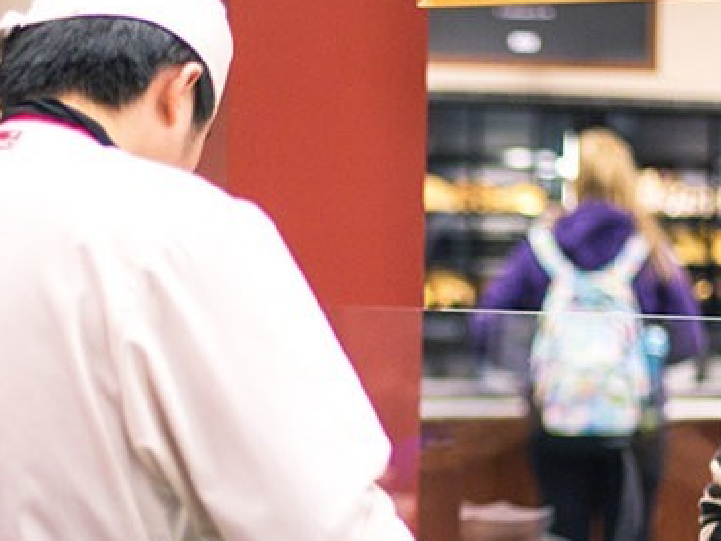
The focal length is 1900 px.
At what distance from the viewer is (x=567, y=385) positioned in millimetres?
3529

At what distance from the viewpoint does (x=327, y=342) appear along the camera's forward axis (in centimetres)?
181

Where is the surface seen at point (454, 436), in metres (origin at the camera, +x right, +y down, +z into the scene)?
(0.16, 0.29, 3.27)

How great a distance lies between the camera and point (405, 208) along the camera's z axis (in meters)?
3.15

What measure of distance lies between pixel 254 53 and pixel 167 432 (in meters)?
1.42

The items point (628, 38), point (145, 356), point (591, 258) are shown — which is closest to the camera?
point (145, 356)

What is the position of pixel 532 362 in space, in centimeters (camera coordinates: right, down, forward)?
(31, 17, 342)

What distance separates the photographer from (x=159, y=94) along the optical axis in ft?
6.46

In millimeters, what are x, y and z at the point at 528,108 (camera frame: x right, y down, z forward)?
(737, -711, 8332)

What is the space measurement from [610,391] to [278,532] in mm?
1888

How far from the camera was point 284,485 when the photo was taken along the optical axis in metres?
1.71

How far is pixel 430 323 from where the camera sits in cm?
299

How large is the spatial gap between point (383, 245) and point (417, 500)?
425 millimetres

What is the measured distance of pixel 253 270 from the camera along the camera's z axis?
1.76m

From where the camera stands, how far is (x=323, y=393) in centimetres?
176

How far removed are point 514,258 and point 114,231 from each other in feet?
14.9

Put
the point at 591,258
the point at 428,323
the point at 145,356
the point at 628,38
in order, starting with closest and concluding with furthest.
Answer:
the point at 145,356, the point at 428,323, the point at 591,258, the point at 628,38

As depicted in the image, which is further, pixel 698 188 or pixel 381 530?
pixel 698 188

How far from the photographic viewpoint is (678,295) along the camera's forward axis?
6.74 meters

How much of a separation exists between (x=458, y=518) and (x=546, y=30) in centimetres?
530

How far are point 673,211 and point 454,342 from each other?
211 inches

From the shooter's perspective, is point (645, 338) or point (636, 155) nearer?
point (645, 338)

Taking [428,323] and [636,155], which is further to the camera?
[636,155]
